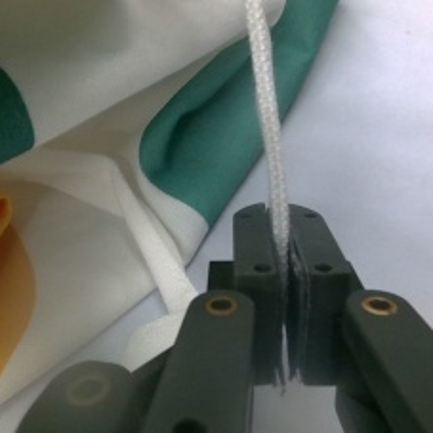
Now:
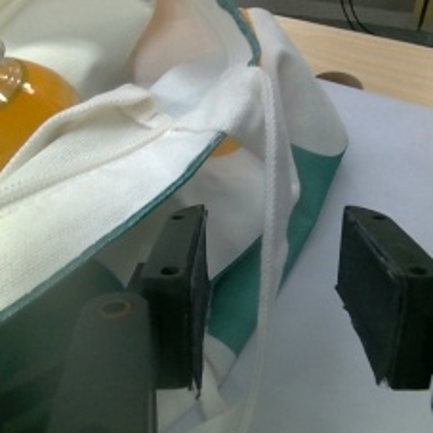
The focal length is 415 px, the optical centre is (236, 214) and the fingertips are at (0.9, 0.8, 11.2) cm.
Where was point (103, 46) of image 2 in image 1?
out of view
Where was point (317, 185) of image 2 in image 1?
[312, 7]
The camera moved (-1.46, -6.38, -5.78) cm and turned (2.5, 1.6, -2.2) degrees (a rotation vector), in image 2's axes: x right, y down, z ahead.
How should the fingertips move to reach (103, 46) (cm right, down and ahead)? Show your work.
Match in image 1: out of view, so can't triangulate
Depth ~ 20.2 cm
Right of the camera = (x - centre x) * depth / focal length = (103 - 236) * 20.2 / 415 = -6.5 cm
Down from the camera = (y - centre y) * depth / focal length = (46 - 214) * 20.2 / 415 = -8.2 cm
Offset = (right, down, depth) - fingertips = (-6.5, -8.2, 20.2) - (0.9, 0.8, 11.2) = (-7.4, -9.0, 9.0) cm
Between the fingers? no
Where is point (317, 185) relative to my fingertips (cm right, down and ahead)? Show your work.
Match in image 1: (312, 7)
Lens distortion: small
Corrected for the turn = (312, 7) rotated by (-2.5, -1.6, 2.2) degrees = (306, 33)
Shift in y = 33 - 185 = -152 px
Pixels from centre = 33 - 214 = -181 px
Depth = (focal length * move down - pixels from centre * move ahead) / shift = (415 * (-6.38) - (-181) * (-5.78)) / (-152) = (-2647.7 - 1046.18) / (-152) = -3693.88 / (-152) = 24.3 cm
Right of the camera = (x - centre x) * depth / focal length = (317 - 236) * 24.3 / 415 = 4.7 cm
Down from the camera = (y - centre y) * depth / focal length = (185 - 214) * 24.3 / 415 = -1.7 cm
Offset = (right, down, depth) - fingertips = (4.7, -1.7, 24.3) - (0.9, 0.8, 11.2) = (3.8, -2.5, 13.1) cm
Between the fingers? no
